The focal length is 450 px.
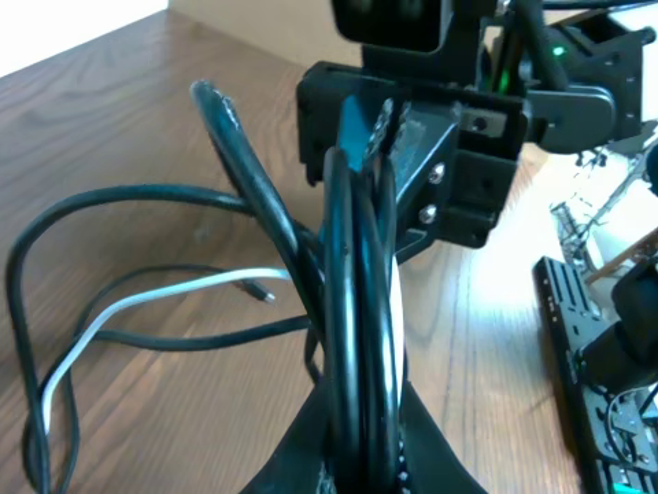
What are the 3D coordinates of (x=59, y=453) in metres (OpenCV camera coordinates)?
(-0.174, 0.134, 0.300)

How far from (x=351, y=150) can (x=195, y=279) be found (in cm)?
30.7

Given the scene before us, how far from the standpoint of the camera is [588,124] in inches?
9.07

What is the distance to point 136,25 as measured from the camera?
79.0 cm

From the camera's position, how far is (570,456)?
1.351 ft

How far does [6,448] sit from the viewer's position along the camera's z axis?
11.63 inches

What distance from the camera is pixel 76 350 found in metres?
0.35

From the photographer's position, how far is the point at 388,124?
0.567ft

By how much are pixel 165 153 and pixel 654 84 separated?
0.50 metres

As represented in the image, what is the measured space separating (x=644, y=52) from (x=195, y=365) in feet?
1.22

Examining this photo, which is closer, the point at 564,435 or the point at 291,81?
the point at 564,435

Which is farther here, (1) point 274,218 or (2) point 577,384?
(2) point 577,384

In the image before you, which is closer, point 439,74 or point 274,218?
point 274,218

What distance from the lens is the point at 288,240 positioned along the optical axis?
3.35 inches

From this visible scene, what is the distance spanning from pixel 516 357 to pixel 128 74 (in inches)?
25.51

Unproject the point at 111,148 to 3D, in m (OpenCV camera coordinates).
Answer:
(-0.250, -0.114, 0.535)

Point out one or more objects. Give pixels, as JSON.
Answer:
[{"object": "white cable", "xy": [184, 287]}]

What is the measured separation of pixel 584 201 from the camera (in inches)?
113.74
